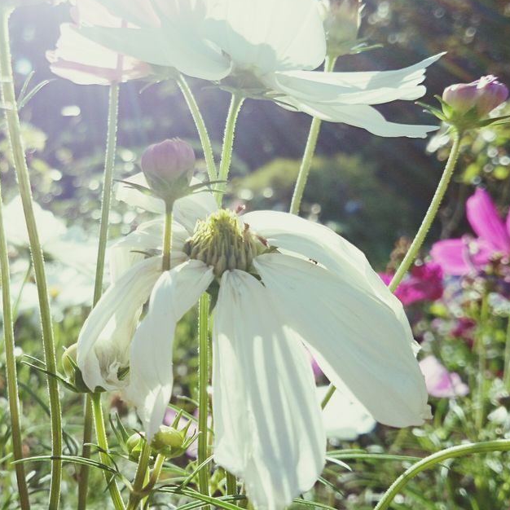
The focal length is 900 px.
Estimate the drooping petal near [264, 397]'s real width, not how big it looks in the image. Measure in cm.
Answer:
1.6 centimeters
Planning a pinch grasp: is the flower disc florets near [224, 243] narrower than the 3 centimeters finger gap? Yes or no?
Answer:
Yes
Where along the depth axis is the white petal near [350, 336], counting from the camera? Measure in cm.
Answer:
14.1 centimeters
Roughly how long would you say the drooping petal near [264, 397] is? Measure in cm.
Answer:
3.7 centimeters
What's the distance to the green stem near [33, 245] from the camera position? Measure in cm.
Answer:
14.8 centimeters
